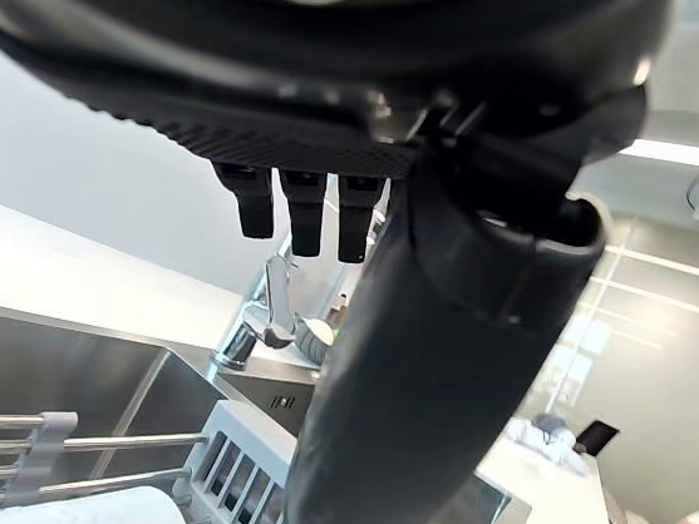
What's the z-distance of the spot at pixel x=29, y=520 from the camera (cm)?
18 centimeters

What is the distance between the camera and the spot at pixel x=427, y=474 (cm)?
7 centimeters

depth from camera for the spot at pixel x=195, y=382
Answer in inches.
19 inches

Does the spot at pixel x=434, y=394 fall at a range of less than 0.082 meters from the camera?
yep

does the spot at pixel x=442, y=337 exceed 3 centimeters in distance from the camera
yep

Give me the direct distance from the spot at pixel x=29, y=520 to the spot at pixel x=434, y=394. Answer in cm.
22 centimeters

